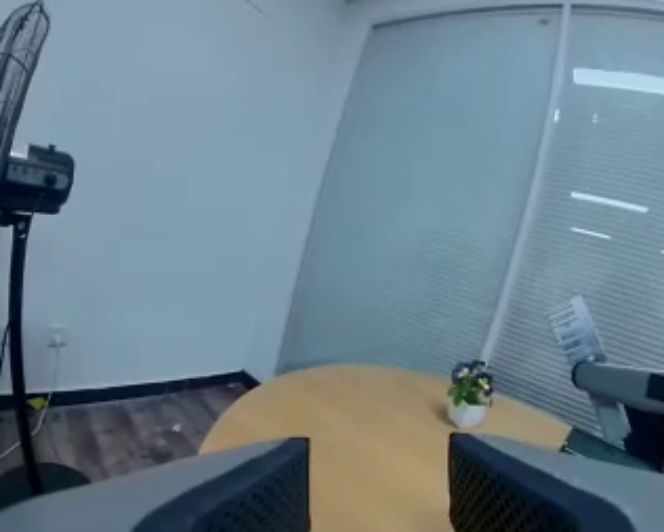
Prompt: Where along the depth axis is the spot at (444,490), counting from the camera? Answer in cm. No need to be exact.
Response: approx. 43 cm

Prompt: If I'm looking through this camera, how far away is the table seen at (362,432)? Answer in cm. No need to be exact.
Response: approx. 58 cm

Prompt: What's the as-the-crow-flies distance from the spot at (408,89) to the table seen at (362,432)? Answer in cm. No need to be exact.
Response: approx. 157 cm

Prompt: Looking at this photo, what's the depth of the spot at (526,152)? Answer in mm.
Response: approx. 1077 mm

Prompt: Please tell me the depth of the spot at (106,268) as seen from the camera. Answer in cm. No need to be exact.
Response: approx. 135 cm

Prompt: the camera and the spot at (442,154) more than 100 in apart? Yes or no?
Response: no

